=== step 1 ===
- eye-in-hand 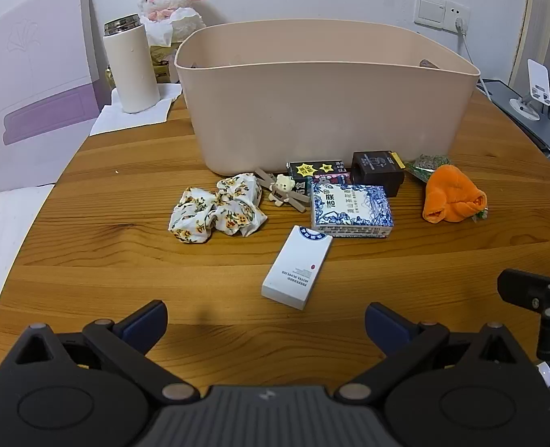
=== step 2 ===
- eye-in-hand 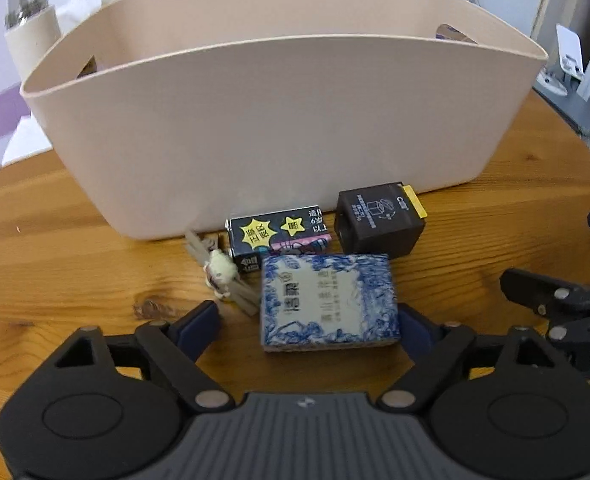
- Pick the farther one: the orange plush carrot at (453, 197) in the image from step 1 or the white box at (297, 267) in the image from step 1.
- The orange plush carrot is the more distant one.
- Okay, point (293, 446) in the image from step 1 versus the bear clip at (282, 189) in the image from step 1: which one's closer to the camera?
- Point (293, 446) in the image from step 1 is closer.
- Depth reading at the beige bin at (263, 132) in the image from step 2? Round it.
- Roughly 13 centimeters from the viewpoint.
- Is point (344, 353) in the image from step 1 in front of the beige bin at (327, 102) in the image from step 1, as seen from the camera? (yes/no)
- Yes
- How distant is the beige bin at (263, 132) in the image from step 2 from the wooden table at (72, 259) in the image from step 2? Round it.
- It comes to 16 centimeters.
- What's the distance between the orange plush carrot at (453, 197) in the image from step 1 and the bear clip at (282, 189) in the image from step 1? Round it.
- Looks like 16 centimeters.
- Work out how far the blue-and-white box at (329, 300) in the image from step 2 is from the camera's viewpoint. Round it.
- Roughly 14 centimeters from the viewpoint.
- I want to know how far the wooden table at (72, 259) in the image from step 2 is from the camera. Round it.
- It's roughly 18 centimeters from the lens.
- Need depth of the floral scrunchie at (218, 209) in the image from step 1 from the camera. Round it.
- Around 23 centimeters.
